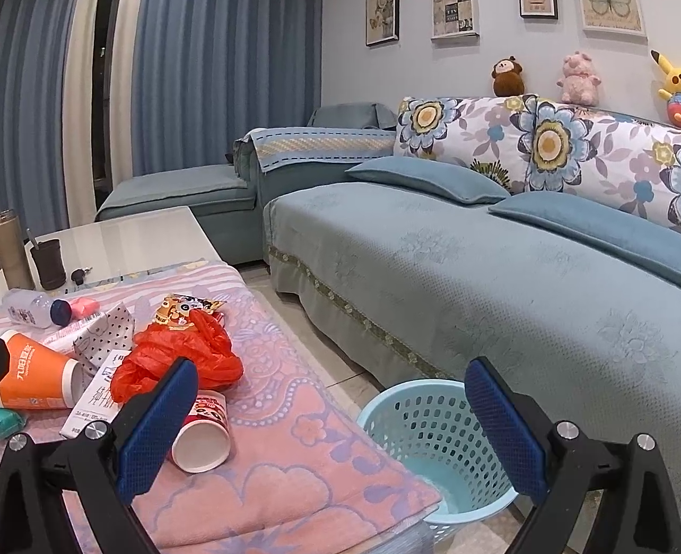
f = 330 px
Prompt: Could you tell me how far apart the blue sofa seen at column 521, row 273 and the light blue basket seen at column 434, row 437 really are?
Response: 1.1 ft

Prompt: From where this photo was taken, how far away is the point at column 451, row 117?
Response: 3.6 ft

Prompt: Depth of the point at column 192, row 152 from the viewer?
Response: 6.8 ft

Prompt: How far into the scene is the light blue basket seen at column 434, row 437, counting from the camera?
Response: 1.8 ft

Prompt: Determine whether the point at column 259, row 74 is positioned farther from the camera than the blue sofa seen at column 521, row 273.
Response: yes

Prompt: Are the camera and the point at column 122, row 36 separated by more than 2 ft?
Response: yes

